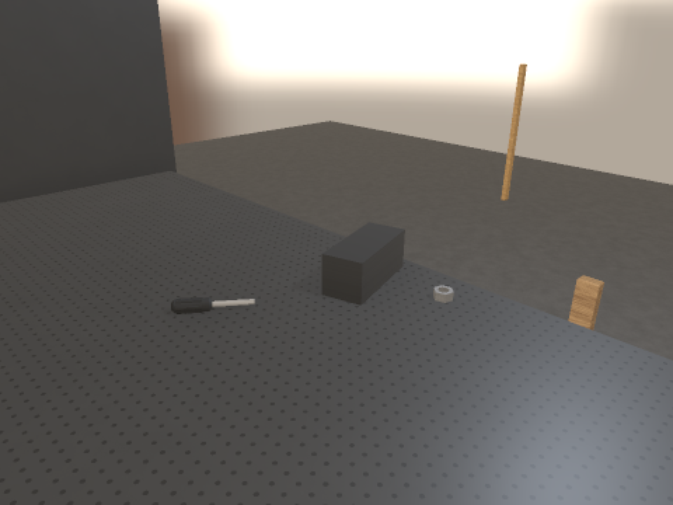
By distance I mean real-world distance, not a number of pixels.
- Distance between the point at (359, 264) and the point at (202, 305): 0.163 meters
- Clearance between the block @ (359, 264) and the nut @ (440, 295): 0.058 meters
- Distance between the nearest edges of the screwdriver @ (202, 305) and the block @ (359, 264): 0.074 meters
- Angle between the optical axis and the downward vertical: 67°
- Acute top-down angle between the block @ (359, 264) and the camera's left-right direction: 61°
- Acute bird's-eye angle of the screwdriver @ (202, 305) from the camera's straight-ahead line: 81°
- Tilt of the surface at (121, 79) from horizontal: 90°
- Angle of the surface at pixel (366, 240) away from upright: 90°
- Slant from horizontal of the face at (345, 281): 90°
